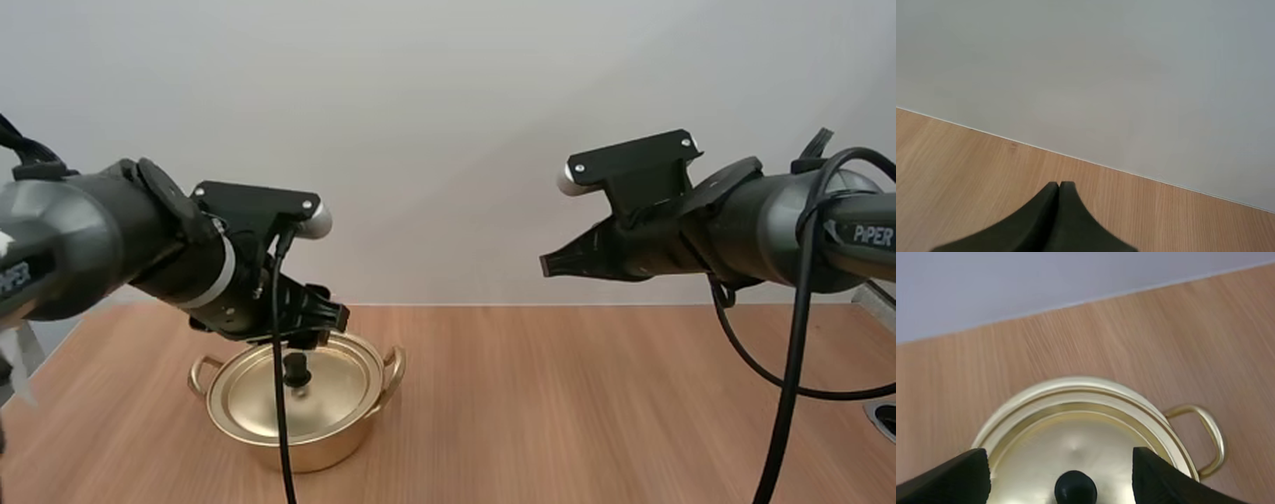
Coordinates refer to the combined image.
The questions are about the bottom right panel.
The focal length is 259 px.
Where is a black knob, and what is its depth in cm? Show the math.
Location: (1075, 492)
Endpoints: (1054, 493), (1096, 493)
Size in the image = 1096 - 1054 = 42 px
Real size ≈ 2.5 cm
Depth = focal length * real size / size in the image = 259 * 2.5 / 42 = 15.4 cm
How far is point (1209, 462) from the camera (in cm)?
25.3
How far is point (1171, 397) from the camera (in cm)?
28.1
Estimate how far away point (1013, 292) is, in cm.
28.8
